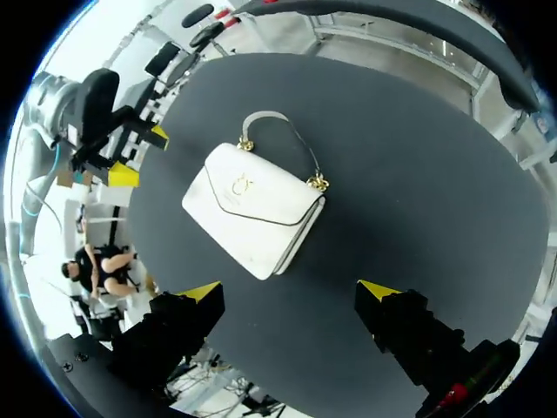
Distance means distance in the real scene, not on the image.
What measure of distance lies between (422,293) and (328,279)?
146 mm

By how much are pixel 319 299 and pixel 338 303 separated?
0.029m

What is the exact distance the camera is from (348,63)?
0.268 metres

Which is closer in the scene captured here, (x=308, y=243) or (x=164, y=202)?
(x=308, y=243)

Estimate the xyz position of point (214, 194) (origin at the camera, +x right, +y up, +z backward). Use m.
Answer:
(-0.110, 0.032, -0.255)

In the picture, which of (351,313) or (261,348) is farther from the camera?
(261,348)

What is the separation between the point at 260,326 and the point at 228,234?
171mm

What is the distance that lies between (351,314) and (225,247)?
20.3cm

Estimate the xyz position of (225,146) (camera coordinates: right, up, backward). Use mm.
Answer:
(-102, 113, -271)

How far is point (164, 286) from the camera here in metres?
0.377

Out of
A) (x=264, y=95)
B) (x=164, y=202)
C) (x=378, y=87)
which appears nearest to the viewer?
(x=378, y=87)

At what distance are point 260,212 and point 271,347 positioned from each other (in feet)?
0.783

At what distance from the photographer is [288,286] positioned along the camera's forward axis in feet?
0.874

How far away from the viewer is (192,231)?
0.346 meters

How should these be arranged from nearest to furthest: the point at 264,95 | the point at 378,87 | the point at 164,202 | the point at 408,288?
the point at 408,288 → the point at 378,87 → the point at 264,95 → the point at 164,202

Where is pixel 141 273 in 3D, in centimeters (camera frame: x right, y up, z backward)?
(-187.5, -73.0, -170.1)

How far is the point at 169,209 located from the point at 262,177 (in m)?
0.303

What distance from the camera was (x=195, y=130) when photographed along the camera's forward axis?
38.2cm

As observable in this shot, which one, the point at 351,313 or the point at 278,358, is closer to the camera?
the point at 351,313

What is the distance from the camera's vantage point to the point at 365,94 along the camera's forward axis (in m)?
0.252

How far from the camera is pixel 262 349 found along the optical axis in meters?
0.270

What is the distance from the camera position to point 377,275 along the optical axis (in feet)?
0.737

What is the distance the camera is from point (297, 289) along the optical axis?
0.857 feet
